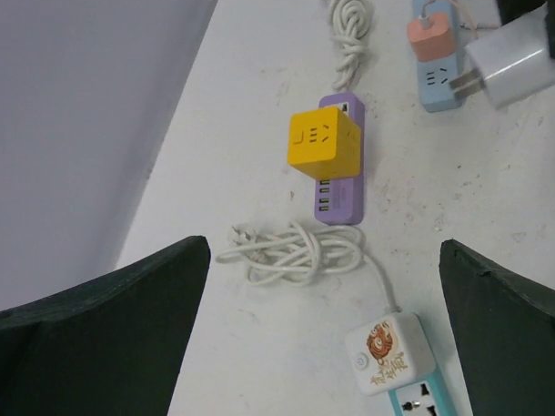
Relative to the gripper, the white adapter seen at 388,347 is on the right.
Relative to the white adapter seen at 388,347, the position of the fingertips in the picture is higher.
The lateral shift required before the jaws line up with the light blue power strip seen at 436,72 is 11cm right.
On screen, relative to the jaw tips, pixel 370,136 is higher.
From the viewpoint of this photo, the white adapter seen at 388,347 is 33cm away.
